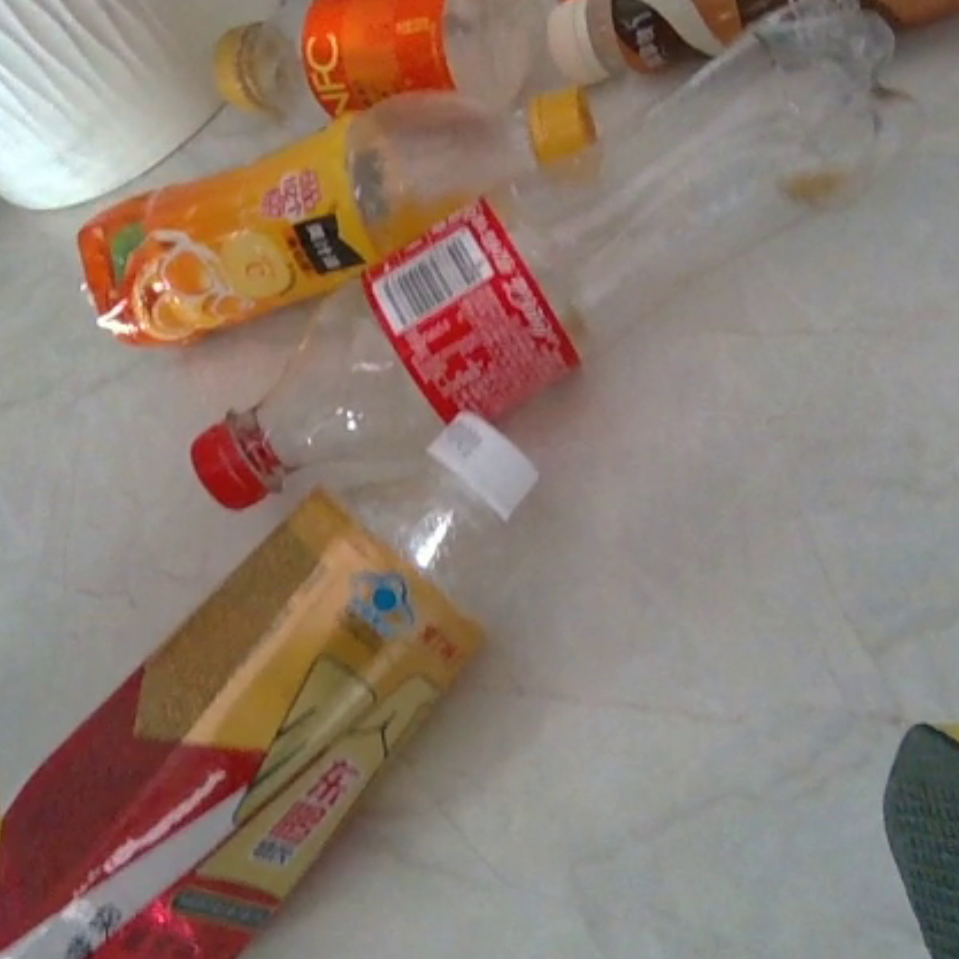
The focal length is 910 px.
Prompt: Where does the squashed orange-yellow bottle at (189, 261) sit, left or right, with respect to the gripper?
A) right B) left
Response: B

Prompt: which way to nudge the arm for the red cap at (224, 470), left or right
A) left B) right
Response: A

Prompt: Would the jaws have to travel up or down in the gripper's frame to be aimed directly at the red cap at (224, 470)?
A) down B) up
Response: A

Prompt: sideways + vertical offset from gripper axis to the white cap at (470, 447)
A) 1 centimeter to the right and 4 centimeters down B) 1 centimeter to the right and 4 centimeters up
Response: A

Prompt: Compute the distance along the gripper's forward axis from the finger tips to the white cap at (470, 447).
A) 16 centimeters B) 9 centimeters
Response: A

